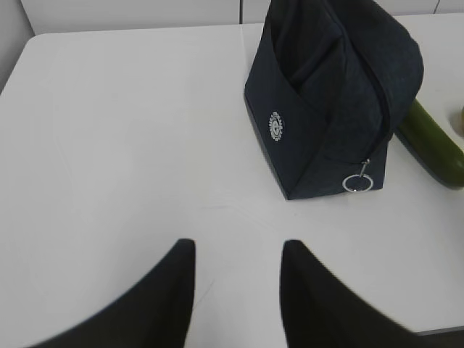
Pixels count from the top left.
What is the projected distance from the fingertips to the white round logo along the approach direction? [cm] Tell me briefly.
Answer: The gripper's remaining advance to be level with the white round logo is 26.8 centimeters.
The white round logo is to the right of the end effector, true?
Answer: Yes.
